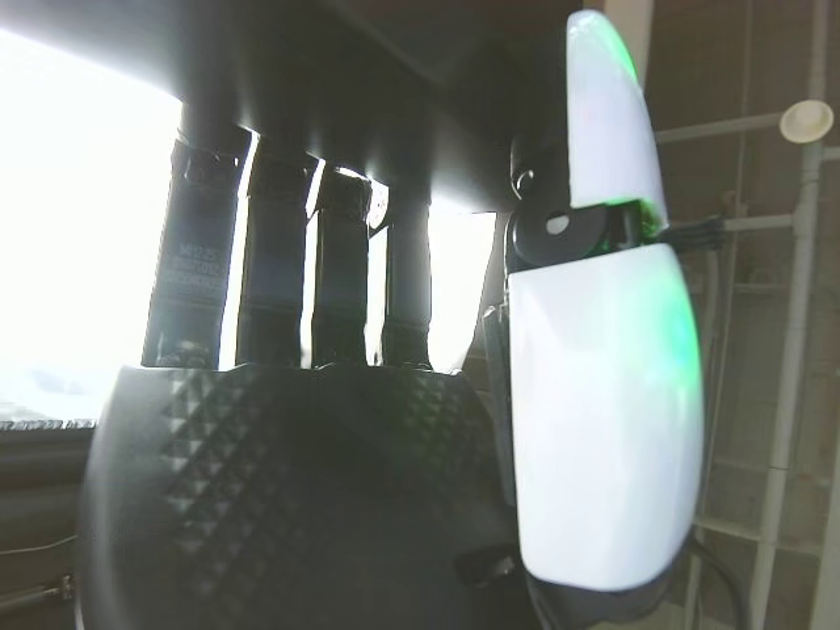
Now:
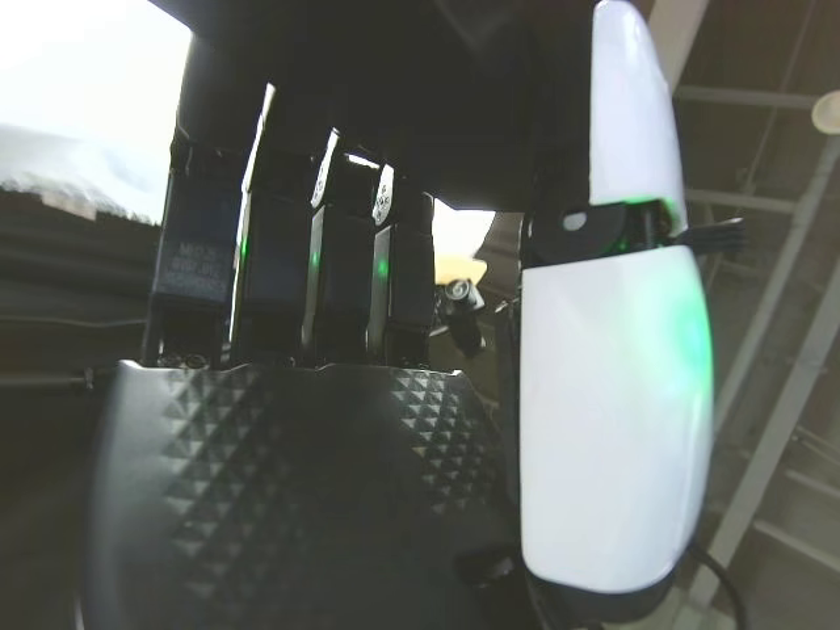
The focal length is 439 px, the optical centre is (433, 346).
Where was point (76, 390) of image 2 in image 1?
[54, 604]
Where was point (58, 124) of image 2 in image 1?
out of view
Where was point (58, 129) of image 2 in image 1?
out of view
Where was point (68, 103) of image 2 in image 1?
out of view
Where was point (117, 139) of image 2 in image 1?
[41, 356]
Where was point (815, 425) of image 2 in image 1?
out of view
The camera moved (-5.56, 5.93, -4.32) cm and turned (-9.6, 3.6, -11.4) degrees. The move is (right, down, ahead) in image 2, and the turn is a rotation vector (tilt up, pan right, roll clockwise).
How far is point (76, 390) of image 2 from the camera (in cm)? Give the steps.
Match in image 1: (54, 604)
Lens distortion: too large to triangulate
Depth by eye ≈ 48.4 cm
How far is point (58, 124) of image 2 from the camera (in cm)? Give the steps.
Match in image 1: out of view, so can't triangulate
Depth by eye ≈ 30.3 cm
